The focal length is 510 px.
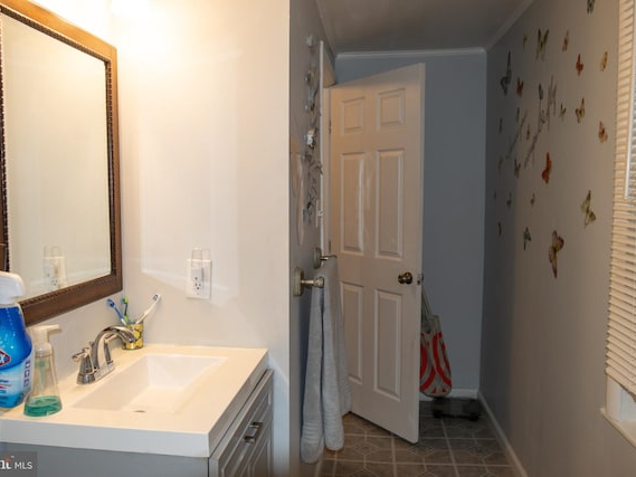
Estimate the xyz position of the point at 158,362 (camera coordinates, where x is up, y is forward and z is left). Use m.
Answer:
(-0.38, 1.57, 0.49)

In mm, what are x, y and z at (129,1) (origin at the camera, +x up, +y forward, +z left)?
(680, 1461, 542)

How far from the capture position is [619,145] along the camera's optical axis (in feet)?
4.70

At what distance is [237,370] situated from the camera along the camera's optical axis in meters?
1.44

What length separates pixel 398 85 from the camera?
2.67 m

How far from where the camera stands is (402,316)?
2.75 metres

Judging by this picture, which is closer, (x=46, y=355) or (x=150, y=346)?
(x=46, y=355)

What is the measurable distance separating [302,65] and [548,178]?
1120mm

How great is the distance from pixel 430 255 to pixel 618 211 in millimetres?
1899

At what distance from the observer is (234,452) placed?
1.23 m

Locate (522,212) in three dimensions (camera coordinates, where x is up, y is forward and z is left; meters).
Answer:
(0.13, 2.48, -1.00)

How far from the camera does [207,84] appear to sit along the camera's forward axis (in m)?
1.61

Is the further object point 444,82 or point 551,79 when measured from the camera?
point 444,82

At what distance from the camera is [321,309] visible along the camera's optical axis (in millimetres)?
1882

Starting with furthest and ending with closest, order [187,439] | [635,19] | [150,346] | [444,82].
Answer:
[444,82] > [150,346] > [635,19] > [187,439]

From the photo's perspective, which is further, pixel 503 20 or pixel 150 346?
pixel 503 20

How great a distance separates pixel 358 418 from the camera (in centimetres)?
311

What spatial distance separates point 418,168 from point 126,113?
1495 mm

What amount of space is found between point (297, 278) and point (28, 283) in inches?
32.7

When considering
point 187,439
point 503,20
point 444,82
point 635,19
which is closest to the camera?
point 187,439

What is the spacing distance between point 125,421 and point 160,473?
0.13 metres

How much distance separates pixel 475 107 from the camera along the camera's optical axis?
10.6ft

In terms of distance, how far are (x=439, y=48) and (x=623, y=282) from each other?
221cm
